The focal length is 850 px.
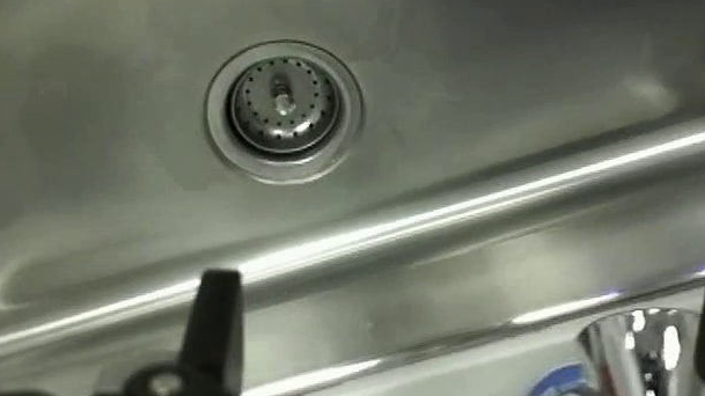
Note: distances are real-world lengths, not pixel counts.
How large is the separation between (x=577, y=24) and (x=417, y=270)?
205 mm

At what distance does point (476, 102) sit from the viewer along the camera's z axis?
2.021 ft

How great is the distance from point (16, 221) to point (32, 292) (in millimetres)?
66

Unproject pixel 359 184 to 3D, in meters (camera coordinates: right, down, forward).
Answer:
(0.005, -0.010, 0.646)

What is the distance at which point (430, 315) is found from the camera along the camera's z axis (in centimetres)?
60.2

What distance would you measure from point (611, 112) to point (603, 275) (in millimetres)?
120

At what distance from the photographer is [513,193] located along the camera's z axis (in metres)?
0.635

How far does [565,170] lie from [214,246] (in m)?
0.272

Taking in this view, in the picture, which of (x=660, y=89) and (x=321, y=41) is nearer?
(x=321, y=41)

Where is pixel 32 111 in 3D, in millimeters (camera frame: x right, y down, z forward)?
(-225, -61, 588)

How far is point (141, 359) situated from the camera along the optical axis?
642 millimetres

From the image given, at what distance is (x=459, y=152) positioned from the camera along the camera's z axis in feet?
2.093

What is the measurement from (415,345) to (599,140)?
206 mm

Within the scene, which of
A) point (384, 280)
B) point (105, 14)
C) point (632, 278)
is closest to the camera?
point (105, 14)

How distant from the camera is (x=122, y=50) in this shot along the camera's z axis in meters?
0.569

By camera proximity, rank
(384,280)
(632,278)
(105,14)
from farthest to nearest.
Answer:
1. (384,280)
2. (632,278)
3. (105,14)

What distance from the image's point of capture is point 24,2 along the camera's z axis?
542 millimetres

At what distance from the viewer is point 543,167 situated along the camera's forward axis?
25.13 inches

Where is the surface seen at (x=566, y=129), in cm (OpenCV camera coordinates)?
(15.6, -5.1, 63.3)

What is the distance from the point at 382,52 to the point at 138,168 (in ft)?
0.650

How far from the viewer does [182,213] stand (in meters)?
0.646

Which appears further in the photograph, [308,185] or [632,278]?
[308,185]
